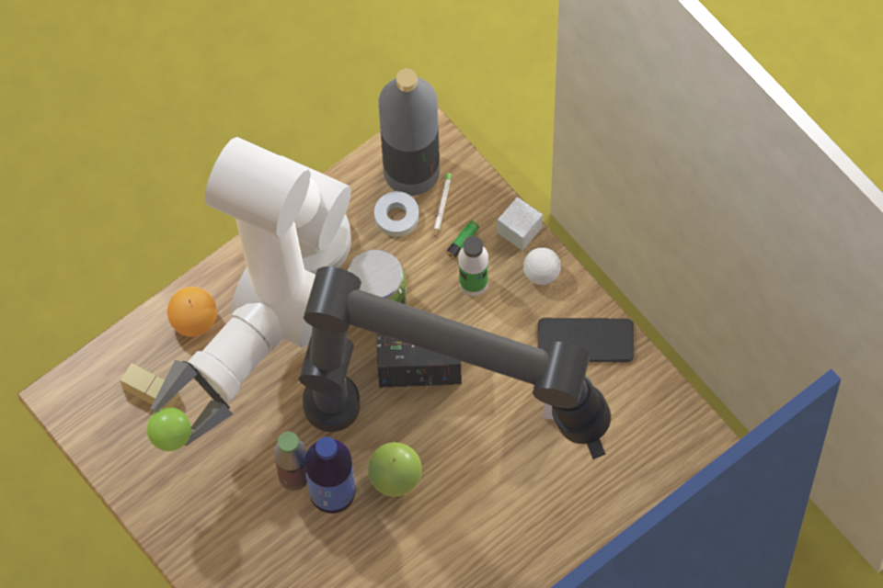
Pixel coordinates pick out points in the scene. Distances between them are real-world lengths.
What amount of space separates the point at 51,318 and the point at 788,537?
1.580 m

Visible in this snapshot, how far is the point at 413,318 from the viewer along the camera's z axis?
433.6 centimetres

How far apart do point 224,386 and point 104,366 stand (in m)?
0.302

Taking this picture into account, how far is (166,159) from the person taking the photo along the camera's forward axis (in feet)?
19.123

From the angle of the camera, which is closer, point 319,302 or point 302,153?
point 319,302

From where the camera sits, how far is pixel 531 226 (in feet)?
15.760

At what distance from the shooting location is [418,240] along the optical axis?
4.851 metres

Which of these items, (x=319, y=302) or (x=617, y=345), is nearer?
(x=319, y=302)

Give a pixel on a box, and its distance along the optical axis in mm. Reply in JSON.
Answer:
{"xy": [413, 366], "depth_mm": 4681}

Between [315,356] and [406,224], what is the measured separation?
0.404 m

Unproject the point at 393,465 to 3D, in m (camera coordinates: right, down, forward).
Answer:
(-0.071, 0.251, 4.627)

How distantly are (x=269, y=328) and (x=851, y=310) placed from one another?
90.5 cm

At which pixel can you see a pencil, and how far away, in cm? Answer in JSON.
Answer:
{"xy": [442, 203], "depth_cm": 486.7}

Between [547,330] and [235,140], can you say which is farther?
[547,330]

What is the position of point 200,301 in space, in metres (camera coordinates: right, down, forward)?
(-0.361, 0.012, 4.742)

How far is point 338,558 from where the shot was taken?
15.248ft

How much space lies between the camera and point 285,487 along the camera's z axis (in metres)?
4.687

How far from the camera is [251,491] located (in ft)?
15.392

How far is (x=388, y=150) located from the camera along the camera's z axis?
15.633 ft
